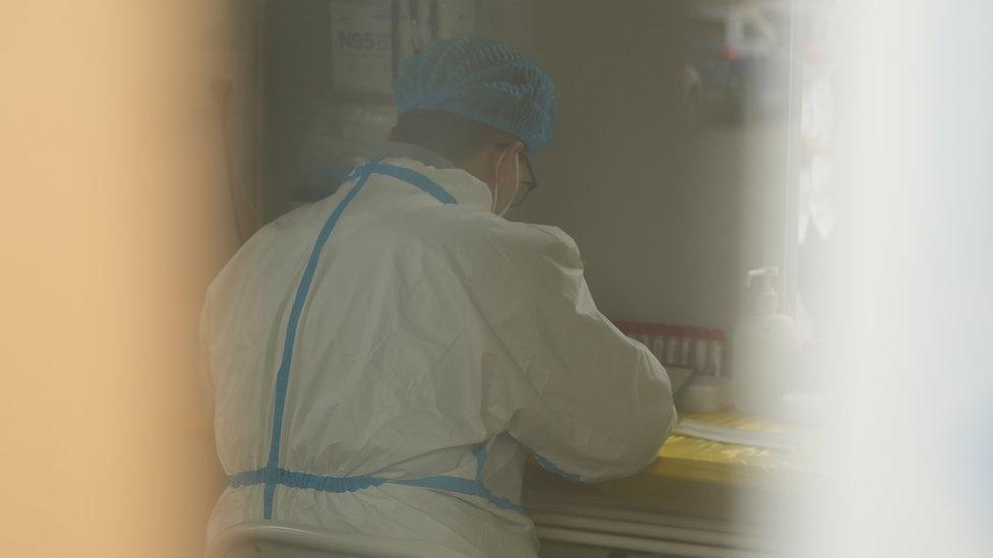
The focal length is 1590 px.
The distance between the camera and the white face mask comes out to 2.29 m.
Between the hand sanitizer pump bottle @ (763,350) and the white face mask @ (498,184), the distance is 0.46 m.
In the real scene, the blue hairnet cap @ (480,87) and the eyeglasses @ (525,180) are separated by 0.15 m, point to point.
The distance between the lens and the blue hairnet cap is 2.27 m.
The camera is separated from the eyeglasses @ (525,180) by 2.30 m.
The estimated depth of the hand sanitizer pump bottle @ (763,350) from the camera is 2.34 m.
